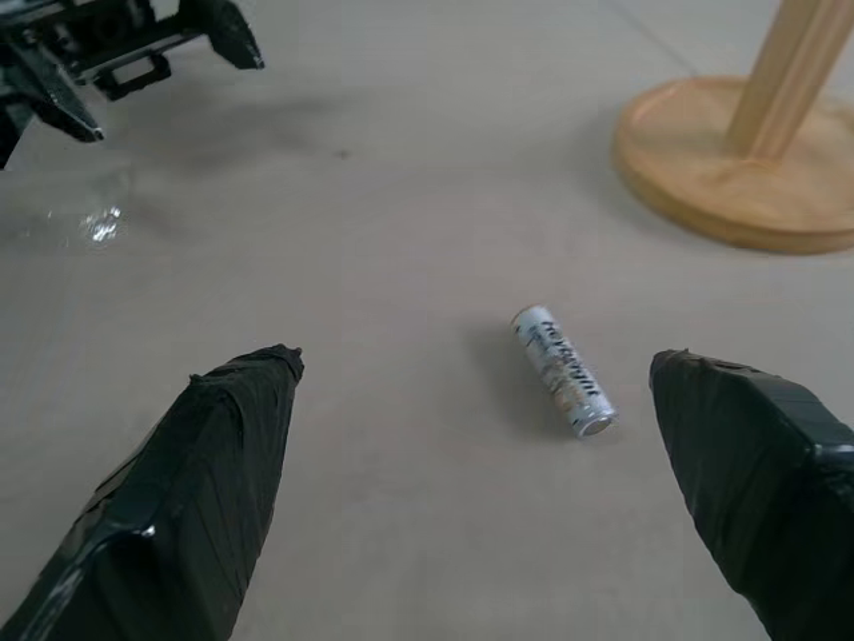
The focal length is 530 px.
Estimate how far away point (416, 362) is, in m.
0.19
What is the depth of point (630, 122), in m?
0.26
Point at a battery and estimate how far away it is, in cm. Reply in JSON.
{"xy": [577, 393], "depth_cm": 16.5}
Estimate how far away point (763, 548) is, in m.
0.07
